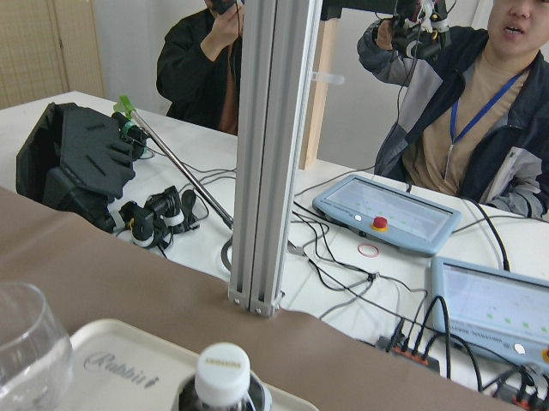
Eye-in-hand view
Q: the camera and the spot at pixel 489,164 less than 100 inches apart? Yes or no?
A: yes
Q: the camera and the spot at pixel 302,181 less than 20 inches apart? Yes or no?
A: no
Q: the camera and the spot at pixel 364,322 less than 20 inches apart? Yes or no?
A: no
Q: the camera and the spot at pixel 442,185 less than 30 inches apart? Yes or no?
A: no
Q: the camera and the spot at pixel 196,52 less than 110 inches apart? Yes or no?
A: yes
Q: the camera and the spot at pixel 479,190 less than 20 inches apart? Yes or no?
A: no
Q: Please tell me the depth of the spot at pixel 39,301 as seen from the camera. No need to be exact. Write numbers in words.
A: eleven inches
